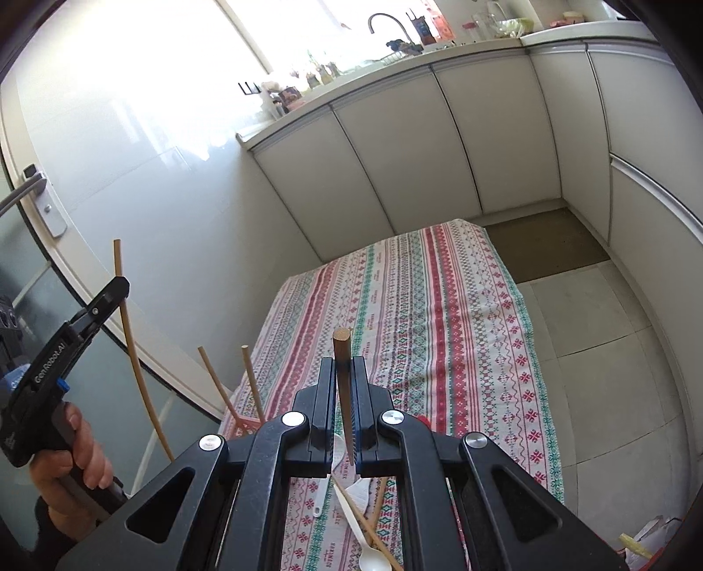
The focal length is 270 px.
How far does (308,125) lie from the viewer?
0.886 metres

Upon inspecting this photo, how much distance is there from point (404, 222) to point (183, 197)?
2.840ft

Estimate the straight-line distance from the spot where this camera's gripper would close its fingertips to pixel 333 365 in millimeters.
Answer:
16

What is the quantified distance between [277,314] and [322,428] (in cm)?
66.7

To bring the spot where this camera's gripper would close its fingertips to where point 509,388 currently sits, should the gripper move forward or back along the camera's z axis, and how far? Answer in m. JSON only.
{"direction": "forward", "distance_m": 0.171}

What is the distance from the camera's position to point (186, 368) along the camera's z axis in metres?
0.488

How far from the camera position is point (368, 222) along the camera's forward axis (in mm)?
1147

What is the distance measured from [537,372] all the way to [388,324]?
0.287 m

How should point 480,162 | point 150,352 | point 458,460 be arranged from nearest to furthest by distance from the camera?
point 458,460
point 150,352
point 480,162

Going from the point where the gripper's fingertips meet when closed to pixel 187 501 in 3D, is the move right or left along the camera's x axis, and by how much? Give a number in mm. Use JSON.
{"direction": "left", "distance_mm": 38}

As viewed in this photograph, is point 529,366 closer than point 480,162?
Yes

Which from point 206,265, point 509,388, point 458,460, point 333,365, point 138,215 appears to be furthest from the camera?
point 206,265

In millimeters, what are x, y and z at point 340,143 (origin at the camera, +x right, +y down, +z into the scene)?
(-12, -590, 921)

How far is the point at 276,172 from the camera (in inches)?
41.52

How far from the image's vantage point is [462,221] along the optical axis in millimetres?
620

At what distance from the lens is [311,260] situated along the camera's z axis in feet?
4.180

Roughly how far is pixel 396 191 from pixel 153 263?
904mm

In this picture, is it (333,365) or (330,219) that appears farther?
(330,219)

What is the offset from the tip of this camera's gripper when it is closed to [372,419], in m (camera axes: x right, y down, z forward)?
(0.008, 0.003, -0.050)

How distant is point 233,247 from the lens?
0.850m

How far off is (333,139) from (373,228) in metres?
0.433

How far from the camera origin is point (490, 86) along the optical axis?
626 mm

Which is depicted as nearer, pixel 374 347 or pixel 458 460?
pixel 458 460

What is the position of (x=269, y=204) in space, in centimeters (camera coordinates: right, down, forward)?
(-31.5, -39.1, 106.6)

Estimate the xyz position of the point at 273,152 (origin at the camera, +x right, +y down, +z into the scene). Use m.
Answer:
(-0.295, -0.605, 0.989)

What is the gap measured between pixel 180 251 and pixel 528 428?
0.854 m

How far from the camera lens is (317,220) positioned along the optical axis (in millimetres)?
1193
